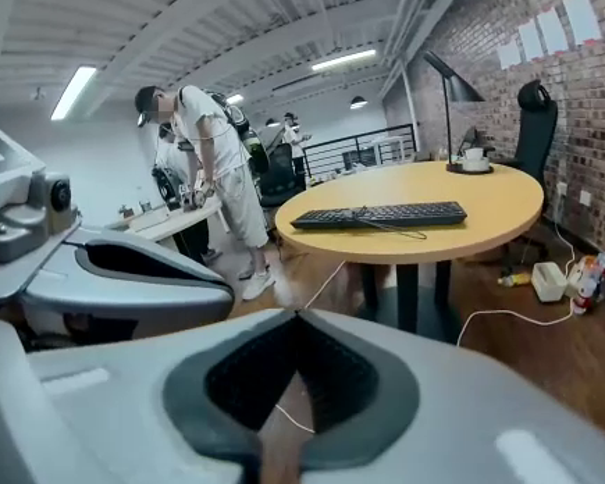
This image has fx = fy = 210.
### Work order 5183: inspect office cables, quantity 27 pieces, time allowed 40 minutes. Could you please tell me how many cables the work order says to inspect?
The work order says to inspect 27 pieces.

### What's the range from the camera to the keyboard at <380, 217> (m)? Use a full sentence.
In this image, the depth of the keyboard at <380, 217> is roughly 0.49 m.

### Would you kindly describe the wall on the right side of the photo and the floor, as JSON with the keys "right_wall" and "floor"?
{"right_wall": "brick", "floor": "brown, wood-look"}

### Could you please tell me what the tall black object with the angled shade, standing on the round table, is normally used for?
Lighting up a work area

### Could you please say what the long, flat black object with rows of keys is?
It is a computer keyboard.

